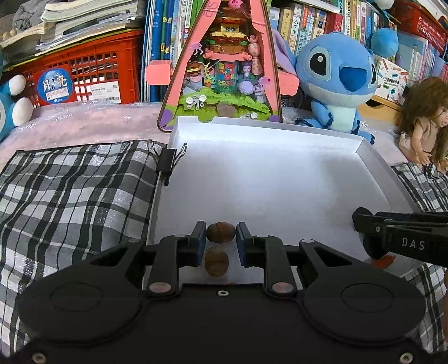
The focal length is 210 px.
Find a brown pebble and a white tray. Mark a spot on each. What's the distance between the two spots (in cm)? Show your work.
Brown pebble: pixel (220, 231), depth ≈ 16.2 cm
White tray: pixel (372, 157), depth ≈ 26.5 cm
Offset across the image ≈ 24.8 cm
Depth offset = 26.5 − 16.2 = 10.3 cm
Total distance = √(offset across the image² + depth offset²) = √(24.8² + 10.3²) = 26.9 cm
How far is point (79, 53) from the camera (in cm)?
25.2
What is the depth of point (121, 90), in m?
0.316
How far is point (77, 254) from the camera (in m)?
0.134
